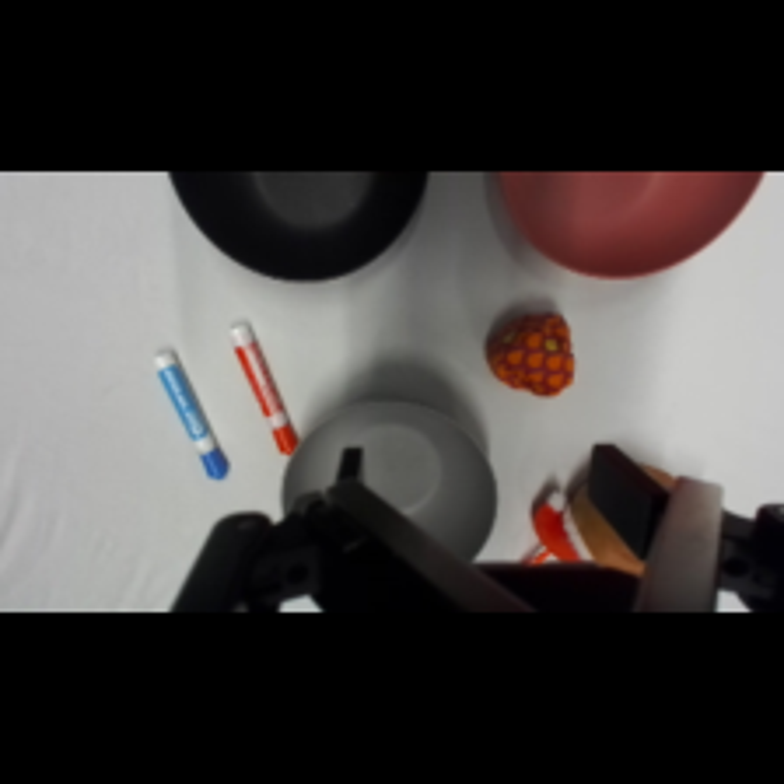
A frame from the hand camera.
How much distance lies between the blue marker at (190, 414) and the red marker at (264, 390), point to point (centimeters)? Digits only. 7.1
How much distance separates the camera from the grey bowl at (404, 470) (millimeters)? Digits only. 392
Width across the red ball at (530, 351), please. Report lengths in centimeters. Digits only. 6.0
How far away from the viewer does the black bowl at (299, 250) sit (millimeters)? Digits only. 332
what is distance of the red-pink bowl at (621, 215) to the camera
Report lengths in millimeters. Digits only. 331
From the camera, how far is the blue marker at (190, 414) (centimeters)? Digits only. 37.2
